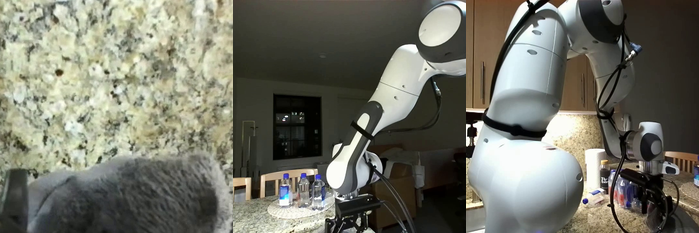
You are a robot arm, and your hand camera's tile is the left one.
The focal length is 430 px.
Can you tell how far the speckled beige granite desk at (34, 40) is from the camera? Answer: 28.1 centimetres.
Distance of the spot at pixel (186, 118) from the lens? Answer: 31.1 centimetres.
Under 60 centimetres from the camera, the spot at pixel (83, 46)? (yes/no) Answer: Yes.
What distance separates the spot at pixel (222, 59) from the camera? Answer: 30.3 centimetres.
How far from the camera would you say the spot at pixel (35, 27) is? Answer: 27.8 centimetres.
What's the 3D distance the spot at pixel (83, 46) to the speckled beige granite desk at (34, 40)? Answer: 3.2 centimetres.
